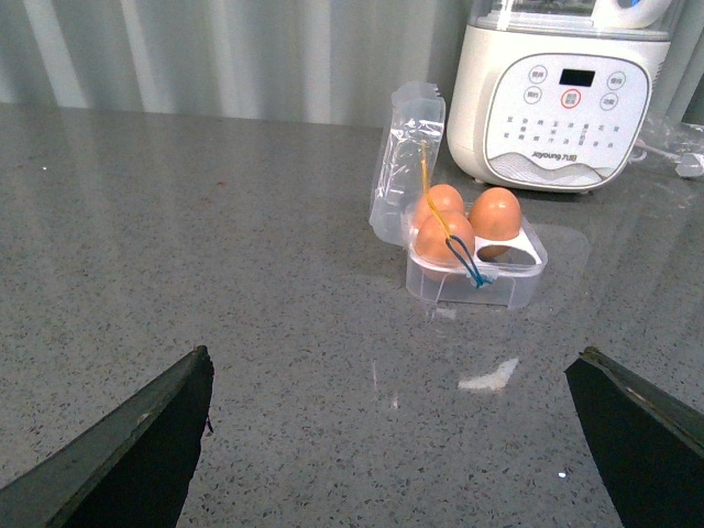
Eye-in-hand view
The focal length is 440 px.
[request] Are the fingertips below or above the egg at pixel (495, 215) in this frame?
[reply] below
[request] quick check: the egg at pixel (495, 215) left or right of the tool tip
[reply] right
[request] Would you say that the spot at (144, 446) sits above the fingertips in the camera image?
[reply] no
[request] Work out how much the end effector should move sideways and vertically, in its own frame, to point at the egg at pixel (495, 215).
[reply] right by 4.0 inches, then down by 2.4 inches
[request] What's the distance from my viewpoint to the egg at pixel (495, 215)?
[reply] 13.3 inches
